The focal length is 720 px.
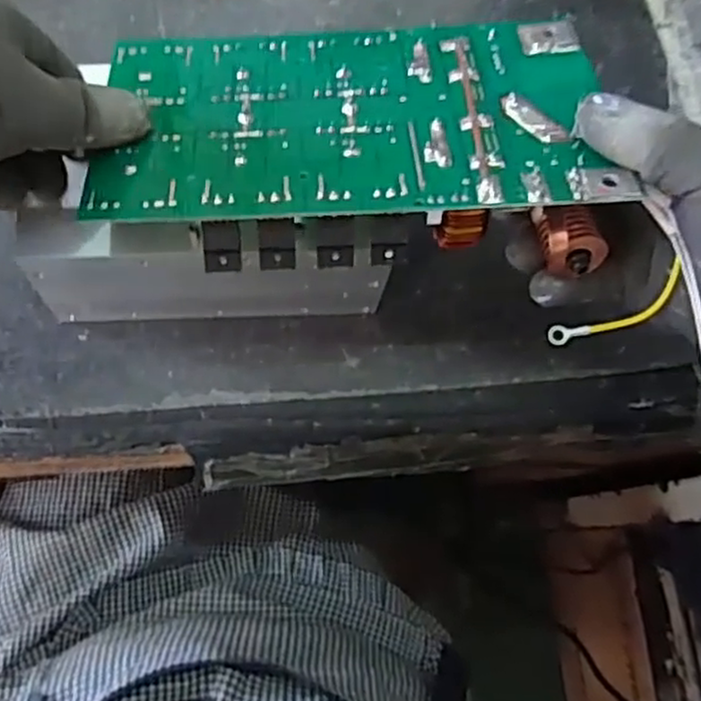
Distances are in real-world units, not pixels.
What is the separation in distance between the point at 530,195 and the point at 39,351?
25.6cm

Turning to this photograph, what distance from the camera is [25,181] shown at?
312 mm

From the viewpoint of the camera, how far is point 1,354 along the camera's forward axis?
365 millimetres

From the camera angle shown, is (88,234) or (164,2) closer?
(88,234)

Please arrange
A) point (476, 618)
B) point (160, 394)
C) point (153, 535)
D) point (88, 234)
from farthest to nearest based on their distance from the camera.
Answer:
point (476, 618) → point (153, 535) → point (160, 394) → point (88, 234)

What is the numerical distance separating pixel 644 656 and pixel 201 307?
0.72m

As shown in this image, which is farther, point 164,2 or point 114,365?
point 164,2

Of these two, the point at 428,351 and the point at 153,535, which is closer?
the point at 428,351

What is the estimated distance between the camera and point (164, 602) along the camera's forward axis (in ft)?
1.58

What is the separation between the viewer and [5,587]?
0.47 m

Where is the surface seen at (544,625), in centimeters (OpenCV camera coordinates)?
(27.8, 39.7, 111.0)

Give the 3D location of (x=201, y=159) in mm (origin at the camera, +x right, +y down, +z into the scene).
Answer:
(-64, -82, 296)

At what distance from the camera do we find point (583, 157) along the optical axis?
30.0 cm

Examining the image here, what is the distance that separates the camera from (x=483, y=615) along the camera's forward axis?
3.730 ft

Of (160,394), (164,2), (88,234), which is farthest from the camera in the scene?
(164,2)

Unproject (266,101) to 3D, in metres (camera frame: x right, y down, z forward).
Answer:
(-0.039, -0.114, 0.318)

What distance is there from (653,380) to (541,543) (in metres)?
0.77

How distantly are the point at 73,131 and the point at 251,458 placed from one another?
192 millimetres

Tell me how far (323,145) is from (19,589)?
1.160ft

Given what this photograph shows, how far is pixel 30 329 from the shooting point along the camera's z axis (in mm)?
371

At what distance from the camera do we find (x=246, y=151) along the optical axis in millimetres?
299

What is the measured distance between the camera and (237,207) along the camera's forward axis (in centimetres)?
28.3

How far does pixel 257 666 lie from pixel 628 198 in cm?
29.4
